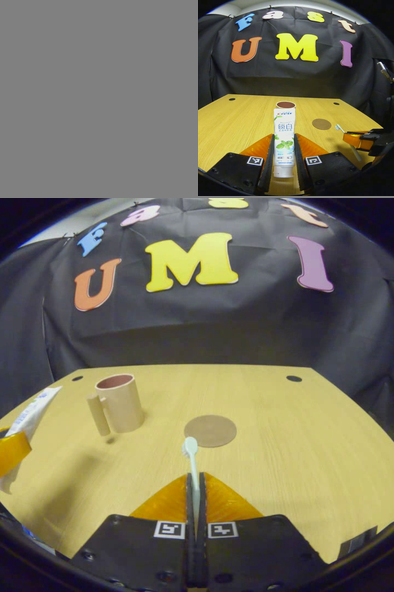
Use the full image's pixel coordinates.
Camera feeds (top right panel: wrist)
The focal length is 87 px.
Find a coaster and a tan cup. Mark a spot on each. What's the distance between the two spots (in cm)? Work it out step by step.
Coaster: pixel (321, 124), depth ~ 33.7 cm
Tan cup: pixel (285, 104), depth ~ 33.2 cm
Offset in the image plane ~ 18.1 cm
Depth offset = 33.7 - 33.2 = 0.5 cm
Total distance = sqrt(offset in the image plane**2 + depth offset**2) = sqrt(18.1**2 + 0.5**2) = 18.1 cm
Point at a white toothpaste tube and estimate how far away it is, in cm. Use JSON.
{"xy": [284, 136], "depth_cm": 12.4}
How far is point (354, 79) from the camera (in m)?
0.598
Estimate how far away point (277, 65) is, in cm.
62.4
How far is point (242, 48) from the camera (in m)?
0.570
